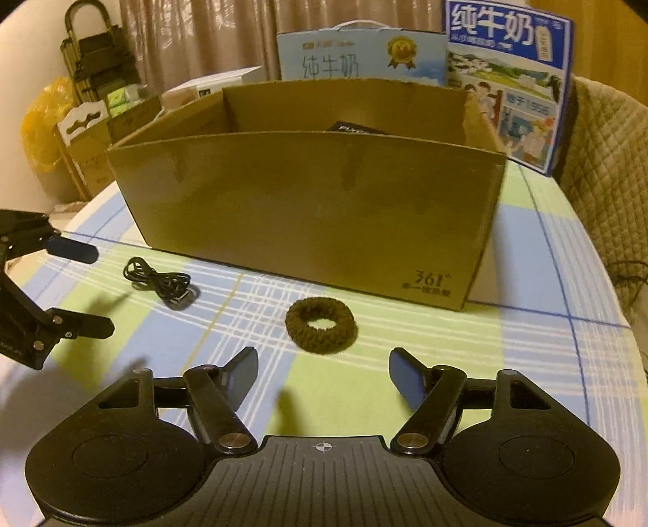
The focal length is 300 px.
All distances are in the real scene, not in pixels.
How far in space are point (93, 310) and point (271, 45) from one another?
135.0 centimetres

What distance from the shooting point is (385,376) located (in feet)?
0.604

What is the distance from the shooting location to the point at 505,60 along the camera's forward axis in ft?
1.000

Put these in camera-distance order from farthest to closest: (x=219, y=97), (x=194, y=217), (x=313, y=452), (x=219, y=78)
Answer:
1. (x=219, y=78)
2. (x=219, y=97)
3. (x=194, y=217)
4. (x=313, y=452)

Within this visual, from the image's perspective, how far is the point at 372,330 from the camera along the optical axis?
210 millimetres

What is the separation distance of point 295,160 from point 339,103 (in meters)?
0.209

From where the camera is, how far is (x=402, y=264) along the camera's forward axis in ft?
0.651

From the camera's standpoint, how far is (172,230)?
0.261 m

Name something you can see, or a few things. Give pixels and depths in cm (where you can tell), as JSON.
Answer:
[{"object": "open cardboard box", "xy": [307, 211], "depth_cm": 19.3}, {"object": "brown ring-shaped hair tie", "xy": [320, 324]}, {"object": "bench", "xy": [526, 357], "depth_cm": 17.8}]

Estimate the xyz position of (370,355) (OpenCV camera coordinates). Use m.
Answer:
(0.032, 0.049, 0.197)

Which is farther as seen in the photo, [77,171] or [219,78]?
[77,171]

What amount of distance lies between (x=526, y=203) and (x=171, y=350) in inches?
16.41

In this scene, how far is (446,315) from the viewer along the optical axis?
21.3 centimetres

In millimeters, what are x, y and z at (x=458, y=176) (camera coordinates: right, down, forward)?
(71, -55, 142)

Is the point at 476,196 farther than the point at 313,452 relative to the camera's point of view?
Yes

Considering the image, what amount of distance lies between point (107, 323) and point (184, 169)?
12.8cm

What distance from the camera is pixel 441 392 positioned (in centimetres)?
7.7

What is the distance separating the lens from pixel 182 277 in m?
0.244
